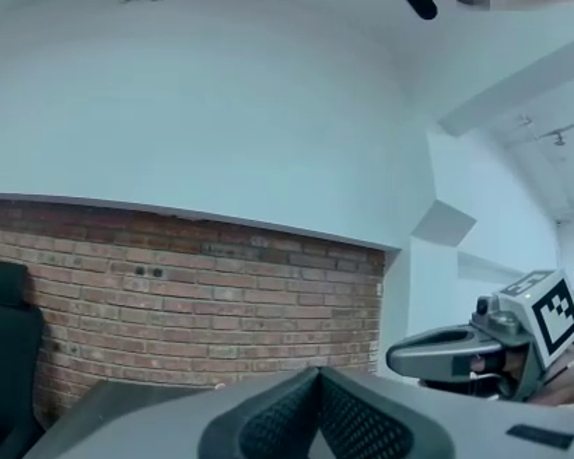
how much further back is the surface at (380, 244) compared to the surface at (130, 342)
24.6 centimeters.

